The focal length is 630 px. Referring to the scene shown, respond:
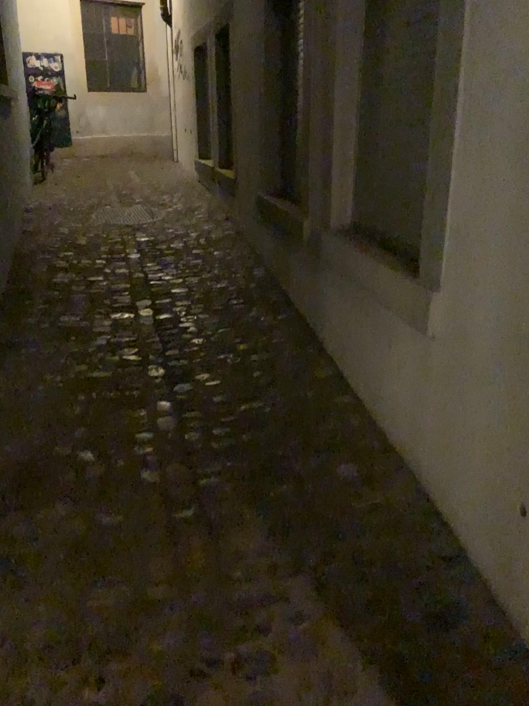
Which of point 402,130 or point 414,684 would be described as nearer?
point 414,684

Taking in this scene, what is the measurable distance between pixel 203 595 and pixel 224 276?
104 inches

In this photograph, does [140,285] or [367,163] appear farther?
[140,285]

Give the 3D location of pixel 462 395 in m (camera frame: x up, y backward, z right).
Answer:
(-0.12, -1.73, 0.54)

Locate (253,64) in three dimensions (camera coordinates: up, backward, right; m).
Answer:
(1.83, -3.97, -0.07)

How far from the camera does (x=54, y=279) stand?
396 cm

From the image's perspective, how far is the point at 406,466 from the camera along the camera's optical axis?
214 cm

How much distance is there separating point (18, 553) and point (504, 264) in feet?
4.88

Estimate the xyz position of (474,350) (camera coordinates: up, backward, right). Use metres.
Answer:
(0.01, -1.64, 0.54)

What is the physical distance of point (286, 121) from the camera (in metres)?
3.81

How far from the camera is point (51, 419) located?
2438 millimetres

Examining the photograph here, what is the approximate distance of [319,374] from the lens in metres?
2.79

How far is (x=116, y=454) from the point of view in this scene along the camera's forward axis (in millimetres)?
2252

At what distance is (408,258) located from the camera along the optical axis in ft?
7.27

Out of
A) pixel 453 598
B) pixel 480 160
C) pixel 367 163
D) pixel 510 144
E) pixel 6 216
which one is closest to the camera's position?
pixel 510 144

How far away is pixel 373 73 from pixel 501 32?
110cm

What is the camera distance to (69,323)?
330cm

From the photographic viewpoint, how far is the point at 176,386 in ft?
8.91

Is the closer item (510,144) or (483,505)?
(510,144)

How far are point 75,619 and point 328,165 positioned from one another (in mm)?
2159

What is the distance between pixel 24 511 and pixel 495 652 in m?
1.37

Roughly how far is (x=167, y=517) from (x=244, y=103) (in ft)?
10.0

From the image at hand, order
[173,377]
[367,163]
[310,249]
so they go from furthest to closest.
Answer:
[310,249] → [173,377] → [367,163]
